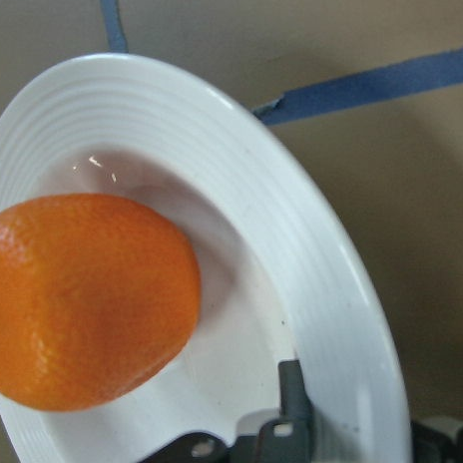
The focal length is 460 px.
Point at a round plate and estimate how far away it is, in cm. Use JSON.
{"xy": [129, 126], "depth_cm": 14.5}
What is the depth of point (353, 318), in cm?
11.9
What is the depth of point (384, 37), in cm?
13.7
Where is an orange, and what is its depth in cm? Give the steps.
Pixel: (80, 282)
Edges: (72, 195), (90, 407)
Span in pixels = √((90 - 72)² + (407 - 195)²) = 213 px
Actual span ≈ 6.8 cm
Distance = focal length × actual span / span in pixels = 460 × 6.8 / 213 = 14.7 cm
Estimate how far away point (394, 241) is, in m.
0.148
